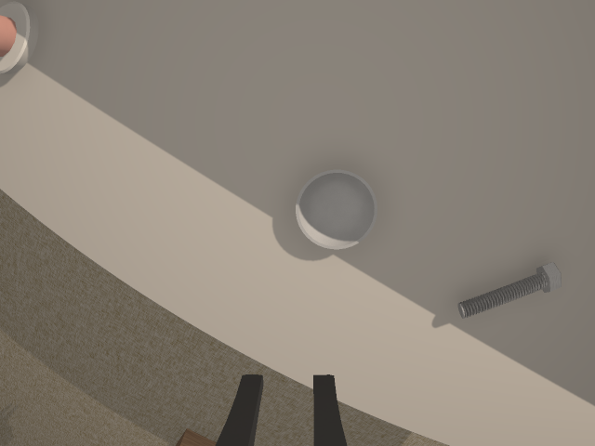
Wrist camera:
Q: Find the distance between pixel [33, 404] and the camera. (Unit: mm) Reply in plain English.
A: Measured from the camera, pixel [33, 404] is 1568 millimetres away.
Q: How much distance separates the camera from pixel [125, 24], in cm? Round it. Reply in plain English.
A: Pixel [125, 24] sits 35 centimetres from the camera.
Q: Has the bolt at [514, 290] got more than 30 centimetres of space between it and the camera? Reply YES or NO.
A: YES.
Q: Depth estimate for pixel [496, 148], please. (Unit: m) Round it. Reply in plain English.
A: Pixel [496, 148] lies at roughly 0.36 metres from the camera.
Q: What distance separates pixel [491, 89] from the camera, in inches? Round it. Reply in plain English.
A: In this image, the depth of pixel [491, 89] is roughly 14 inches.
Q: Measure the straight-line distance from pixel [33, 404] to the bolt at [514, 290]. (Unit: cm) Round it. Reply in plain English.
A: Pixel [33, 404] and the bolt at [514, 290] sit about 223 centimetres from each other.
